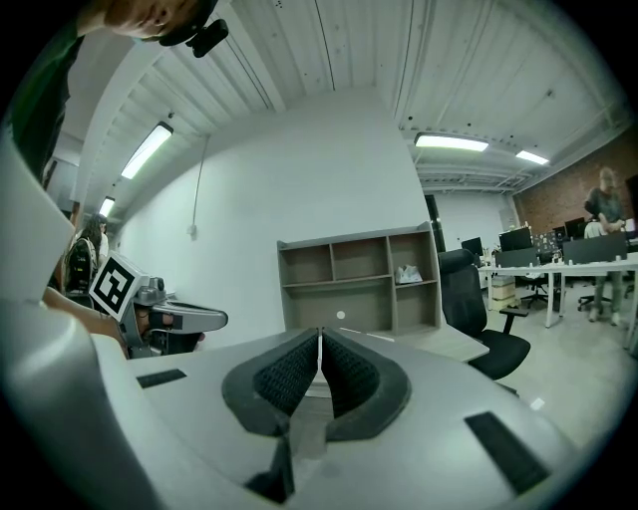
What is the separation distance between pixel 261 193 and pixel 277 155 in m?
0.36

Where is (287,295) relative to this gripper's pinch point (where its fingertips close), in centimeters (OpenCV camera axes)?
(-19.8, 20.4, 79.9)

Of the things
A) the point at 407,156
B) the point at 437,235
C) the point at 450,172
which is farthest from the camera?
the point at 437,235

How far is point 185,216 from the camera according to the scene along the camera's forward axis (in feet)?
4.04

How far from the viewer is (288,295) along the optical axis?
3.026 ft

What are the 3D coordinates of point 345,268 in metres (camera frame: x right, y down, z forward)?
(0.154, 0.090, 0.926)

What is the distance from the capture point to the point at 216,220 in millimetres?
1138

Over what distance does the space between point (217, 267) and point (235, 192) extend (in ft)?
2.12

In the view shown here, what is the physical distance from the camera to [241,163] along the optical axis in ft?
3.79

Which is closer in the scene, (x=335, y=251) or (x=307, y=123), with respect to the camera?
(x=335, y=251)

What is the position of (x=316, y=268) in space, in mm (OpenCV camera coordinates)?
(-27, 92, 956)

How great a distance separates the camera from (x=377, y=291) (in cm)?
88.1

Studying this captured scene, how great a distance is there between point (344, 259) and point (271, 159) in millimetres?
1001

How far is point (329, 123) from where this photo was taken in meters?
1.05

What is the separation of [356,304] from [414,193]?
835 millimetres

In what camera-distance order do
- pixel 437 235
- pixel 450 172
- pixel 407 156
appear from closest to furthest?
1. pixel 407 156
2. pixel 450 172
3. pixel 437 235

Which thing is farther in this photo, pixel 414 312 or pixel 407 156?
pixel 407 156

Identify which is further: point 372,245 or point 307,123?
point 307,123

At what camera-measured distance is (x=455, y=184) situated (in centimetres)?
291.3

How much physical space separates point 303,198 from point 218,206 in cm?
79.1

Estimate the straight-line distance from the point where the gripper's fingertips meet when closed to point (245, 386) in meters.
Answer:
0.07

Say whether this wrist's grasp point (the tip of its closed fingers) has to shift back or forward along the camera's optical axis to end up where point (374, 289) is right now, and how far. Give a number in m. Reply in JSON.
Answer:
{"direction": "forward", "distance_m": 0.779}

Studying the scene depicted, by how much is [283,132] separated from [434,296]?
5.576ft

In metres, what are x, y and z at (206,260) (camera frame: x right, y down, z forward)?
(-0.984, 0.056, 1.122)

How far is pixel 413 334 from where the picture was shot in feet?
2.29

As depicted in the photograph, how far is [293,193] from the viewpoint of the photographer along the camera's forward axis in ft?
3.38

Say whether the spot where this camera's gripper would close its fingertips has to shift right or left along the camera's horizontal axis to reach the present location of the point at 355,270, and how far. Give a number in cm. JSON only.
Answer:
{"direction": "right", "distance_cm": 22.2}
